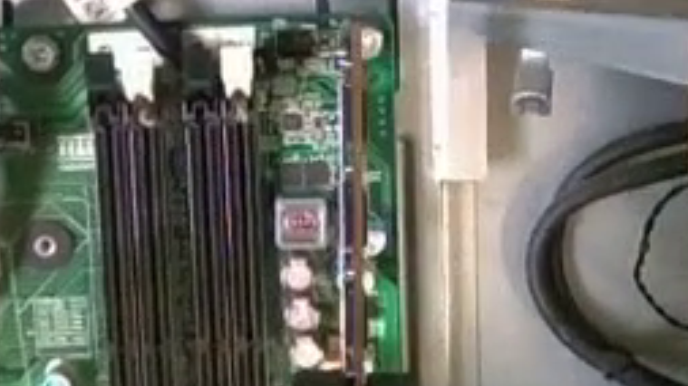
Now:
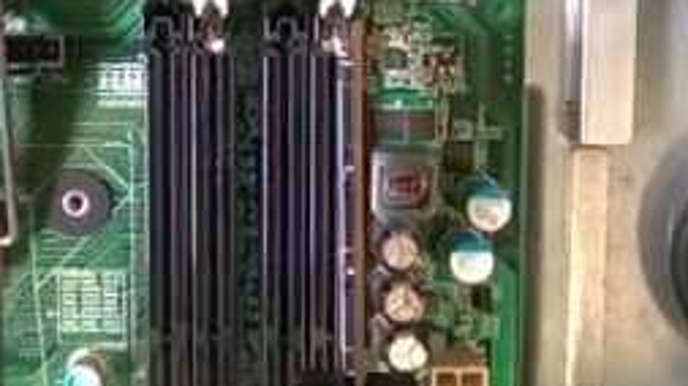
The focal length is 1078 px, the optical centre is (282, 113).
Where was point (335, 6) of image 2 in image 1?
[237, 92]
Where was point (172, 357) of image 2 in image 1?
[127, 364]
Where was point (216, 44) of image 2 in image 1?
[147, 121]
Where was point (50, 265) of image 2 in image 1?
[27, 295]
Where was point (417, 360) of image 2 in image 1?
[314, 358]
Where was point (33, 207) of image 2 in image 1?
[12, 251]
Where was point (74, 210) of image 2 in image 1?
[44, 251]
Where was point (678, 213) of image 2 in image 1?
[531, 230]
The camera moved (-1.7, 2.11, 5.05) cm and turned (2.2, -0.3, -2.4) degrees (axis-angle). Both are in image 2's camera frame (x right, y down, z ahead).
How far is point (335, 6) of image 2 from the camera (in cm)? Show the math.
Same point in image 1: (237, 92)
Lens distortion: small
With the camera's turn undone = (237, 92) rotated by (-2.2, 0.3, 2.4) degrees = (243, 132)
Shift in y = 132 - 6 = 126 px
Pixels from centre = 132 - 113 = 19 px
Depth = (focal length * move down - pixels from centre * move ahead) / shift = (1078 * 2.11 - 19 * 5.05) / 126 = (2274.58 - 95.95) / 126 = 2178.63 / 126 = 17.3 cm
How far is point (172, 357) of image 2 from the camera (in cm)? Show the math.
Same point in image 1: (127, 364)
Lens distortion: small
With the camera's turn undone = (127, 364) rotated by (-2.2, 0.3, 2.4) degrees = (120, 401)
Shift in x = 120 - 172 = -52 px
Pixels from centre = 120 - 282 = -162 px
Depth = (focal length * move right - pixels from centre * move ahead) / shift = (1078 * (-1.7) - (-162) * 5.05) / (-52) = (-1832.6 - (-818.1)) / (-52) = -1014.5 / (-52) = 19.5 cm
